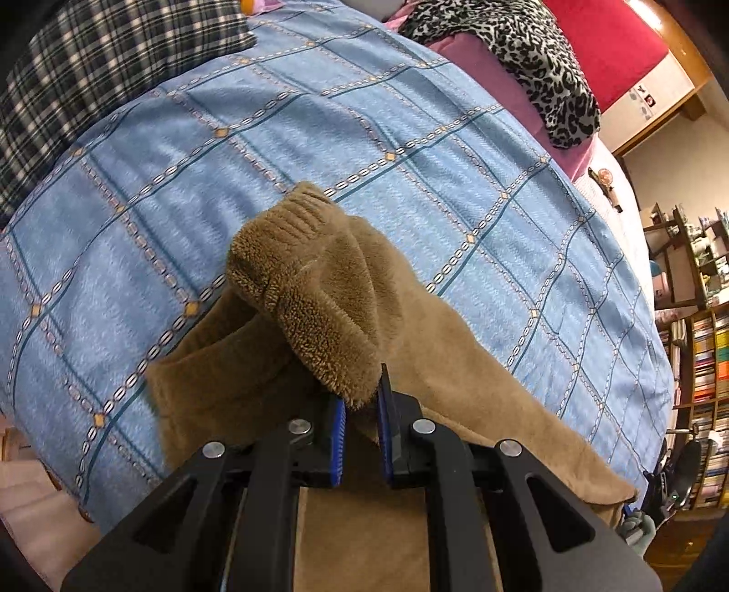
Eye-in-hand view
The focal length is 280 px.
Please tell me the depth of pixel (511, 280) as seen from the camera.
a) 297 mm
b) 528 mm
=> a
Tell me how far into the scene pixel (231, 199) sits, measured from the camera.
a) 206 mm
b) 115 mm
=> a
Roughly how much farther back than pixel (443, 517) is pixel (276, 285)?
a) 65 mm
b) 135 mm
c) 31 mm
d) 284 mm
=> a
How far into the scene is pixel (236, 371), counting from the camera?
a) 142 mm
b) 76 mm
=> a
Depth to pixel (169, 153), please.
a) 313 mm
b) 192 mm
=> b
